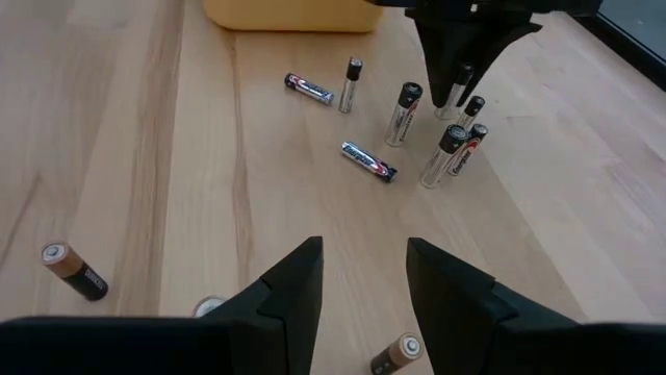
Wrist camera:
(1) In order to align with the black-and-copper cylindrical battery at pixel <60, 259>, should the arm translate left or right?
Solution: Easy: left.
